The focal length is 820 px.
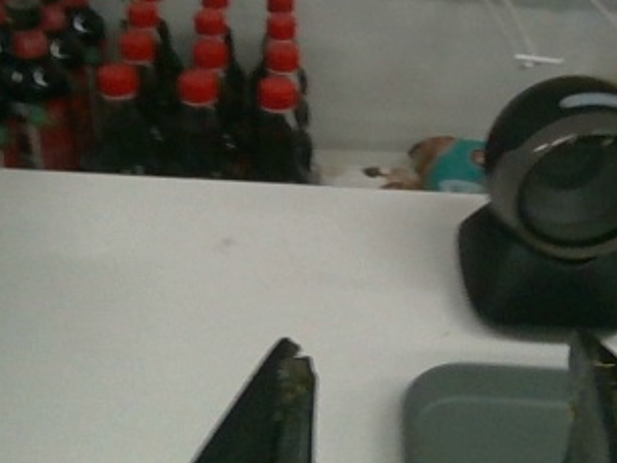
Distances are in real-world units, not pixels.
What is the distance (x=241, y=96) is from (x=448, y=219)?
0.308m

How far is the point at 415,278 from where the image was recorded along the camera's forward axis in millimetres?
470

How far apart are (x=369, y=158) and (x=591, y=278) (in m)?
0.643

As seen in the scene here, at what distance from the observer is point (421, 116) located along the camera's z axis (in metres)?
1.015

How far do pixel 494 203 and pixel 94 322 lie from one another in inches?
8.46

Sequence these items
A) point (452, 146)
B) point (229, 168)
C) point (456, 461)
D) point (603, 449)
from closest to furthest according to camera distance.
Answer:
point (603, 449)
point (456, 461)
point (229, 168)
point (452, 146)

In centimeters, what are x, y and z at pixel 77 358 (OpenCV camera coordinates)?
(-11.3, 6.2, 41.3)

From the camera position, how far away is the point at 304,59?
3.180 ft

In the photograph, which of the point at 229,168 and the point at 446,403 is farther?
the point at 229,168

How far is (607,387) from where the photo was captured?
0.281 feet

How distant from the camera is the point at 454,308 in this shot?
0.452m

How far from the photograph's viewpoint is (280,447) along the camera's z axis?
0.271ft

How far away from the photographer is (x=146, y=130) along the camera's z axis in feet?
2.431

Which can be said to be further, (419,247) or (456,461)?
(419,247)

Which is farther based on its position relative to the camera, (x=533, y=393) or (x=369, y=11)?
(x=369, y=11)

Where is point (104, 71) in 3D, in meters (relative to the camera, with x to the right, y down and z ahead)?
(-0.176, -0.140, 0.710)

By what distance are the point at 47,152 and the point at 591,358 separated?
0.812 m

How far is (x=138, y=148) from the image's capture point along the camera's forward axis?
29.38 inches

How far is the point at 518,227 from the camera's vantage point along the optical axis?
0.409 metres

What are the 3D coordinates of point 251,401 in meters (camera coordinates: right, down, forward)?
(-0.006, 0.018, 0.086)

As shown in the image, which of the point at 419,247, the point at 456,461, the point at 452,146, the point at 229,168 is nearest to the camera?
the point at 456,461

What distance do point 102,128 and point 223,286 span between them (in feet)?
1.142

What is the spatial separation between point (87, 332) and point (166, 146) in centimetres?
34.9
